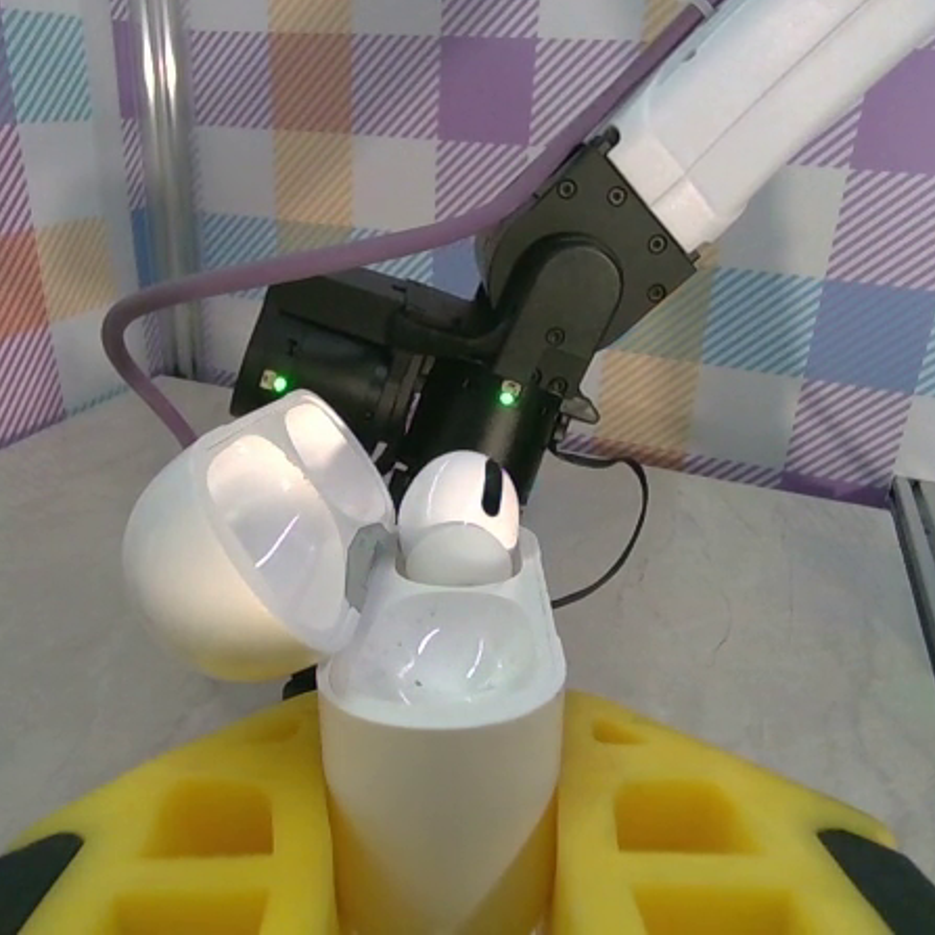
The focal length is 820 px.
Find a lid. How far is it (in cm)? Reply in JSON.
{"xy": [233, 538], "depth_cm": 6.2}
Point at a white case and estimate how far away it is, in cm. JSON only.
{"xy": [442, 758], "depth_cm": 6.0}
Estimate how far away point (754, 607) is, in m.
0.521
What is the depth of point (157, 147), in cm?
82.9
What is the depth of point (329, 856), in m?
0.060
